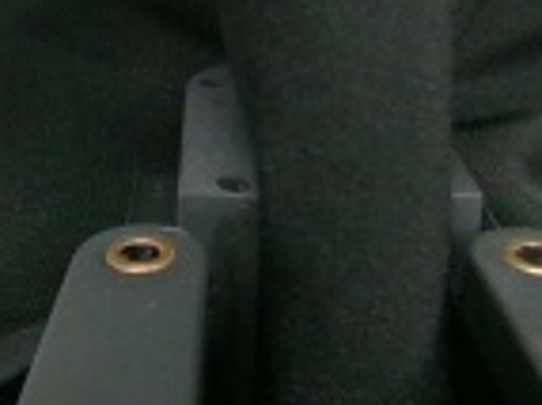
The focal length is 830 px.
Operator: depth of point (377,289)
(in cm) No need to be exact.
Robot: 7
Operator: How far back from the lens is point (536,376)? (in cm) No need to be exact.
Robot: 6
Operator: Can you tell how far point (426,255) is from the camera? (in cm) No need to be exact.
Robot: 8
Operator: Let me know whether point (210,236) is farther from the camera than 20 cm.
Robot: No.
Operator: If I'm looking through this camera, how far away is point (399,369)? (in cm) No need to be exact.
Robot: 7
